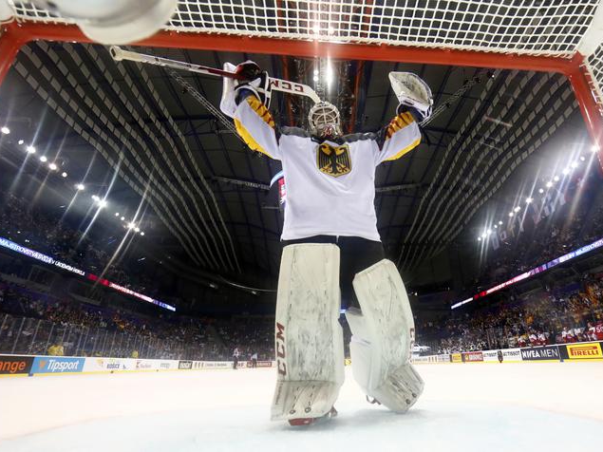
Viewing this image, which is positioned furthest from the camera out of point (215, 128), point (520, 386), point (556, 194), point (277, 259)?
point (277, 259)

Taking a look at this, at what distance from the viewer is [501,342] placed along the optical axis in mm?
14761

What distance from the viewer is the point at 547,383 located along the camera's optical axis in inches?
112

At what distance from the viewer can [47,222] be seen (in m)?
14.7

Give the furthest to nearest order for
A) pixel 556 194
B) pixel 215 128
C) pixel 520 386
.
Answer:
pixel 556 194
pixel 215 128
pixel 520 386

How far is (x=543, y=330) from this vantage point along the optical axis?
13.4 meters

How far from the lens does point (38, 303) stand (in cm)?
1367

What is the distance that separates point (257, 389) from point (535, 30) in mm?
3796

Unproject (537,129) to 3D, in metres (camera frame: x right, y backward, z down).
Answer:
(7.17, -10.04, -2.92)

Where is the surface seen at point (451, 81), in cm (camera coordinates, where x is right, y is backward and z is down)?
(415, -921, -400)

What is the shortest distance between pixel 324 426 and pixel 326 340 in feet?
1.06

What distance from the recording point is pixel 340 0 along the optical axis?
57.4 inches

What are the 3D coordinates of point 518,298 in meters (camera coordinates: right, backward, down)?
(11.47, -17.47, 3.83)

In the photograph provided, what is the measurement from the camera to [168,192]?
14.8 meters

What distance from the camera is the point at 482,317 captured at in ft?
64.3

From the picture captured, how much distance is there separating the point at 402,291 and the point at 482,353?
45.4 ft

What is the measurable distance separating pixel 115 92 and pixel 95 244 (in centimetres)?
1052

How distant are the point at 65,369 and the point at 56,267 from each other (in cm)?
786

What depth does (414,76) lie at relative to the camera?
1894mm

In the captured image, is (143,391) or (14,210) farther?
(14,210)

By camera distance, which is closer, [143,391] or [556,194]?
[143,391]

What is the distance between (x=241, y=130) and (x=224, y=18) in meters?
0.49

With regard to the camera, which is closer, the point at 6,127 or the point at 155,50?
the point at 155,50
